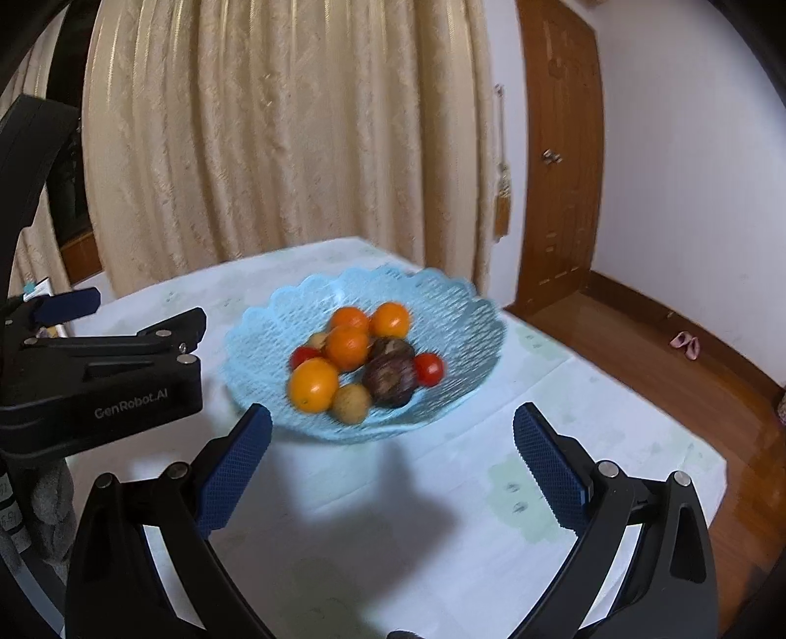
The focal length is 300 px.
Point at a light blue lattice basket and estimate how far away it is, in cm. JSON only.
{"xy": [454, 325], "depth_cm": 26.9}
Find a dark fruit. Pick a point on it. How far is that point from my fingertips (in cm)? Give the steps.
Where the fingertips would meet: pixel (392, 405), depth ~ 12.9 cm
Dark fruit: pixel (388, 376), depth ~ 21.3 cm
Ahead = object depth - fingertip depth = 21.3 - 12.9 = 8.4 cm
Right of the fingertips ~ -0.2 cm
Down from the fingertips ~ 0.2 cm
Total distance = sqrt(ahead**2 + right**2 + down**2) = sqrt(8.4**2 + (-0.2)**2 + 0.2**2) = 8.4 cm
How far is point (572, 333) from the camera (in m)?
1.61
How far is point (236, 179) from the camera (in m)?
0.66
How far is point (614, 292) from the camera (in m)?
1.87
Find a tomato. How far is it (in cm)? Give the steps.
Location: (430, 367)
Edges: (426, 353), (434, 385)
Size in pixels = sqrt((434 - 426)**2 + (385 - 353)**2) = 33 px
True size ~ 2.6 cm
Depth = focal length * true size / size in pixels = 300 * 2.6 / 33 = 23.6 cm
